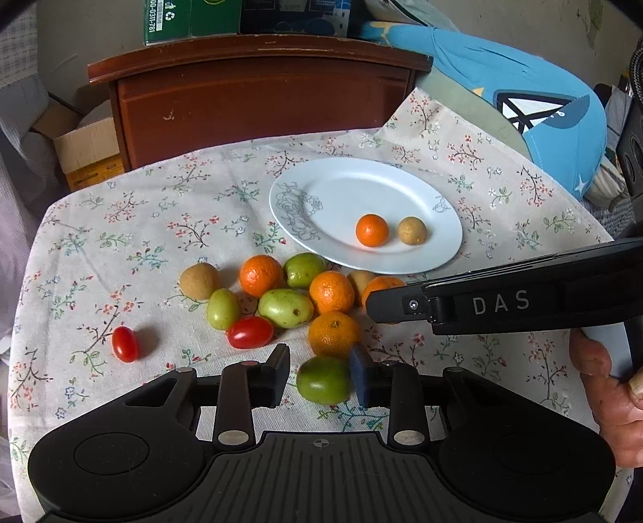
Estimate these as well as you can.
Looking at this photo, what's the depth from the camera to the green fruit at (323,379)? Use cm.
15.1 centimetres

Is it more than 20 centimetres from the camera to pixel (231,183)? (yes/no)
Yes

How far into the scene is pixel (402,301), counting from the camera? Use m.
0.142 metres

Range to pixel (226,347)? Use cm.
19.1 centimetres

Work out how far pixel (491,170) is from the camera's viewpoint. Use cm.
34.7 centimetres

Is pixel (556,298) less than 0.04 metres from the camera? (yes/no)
No

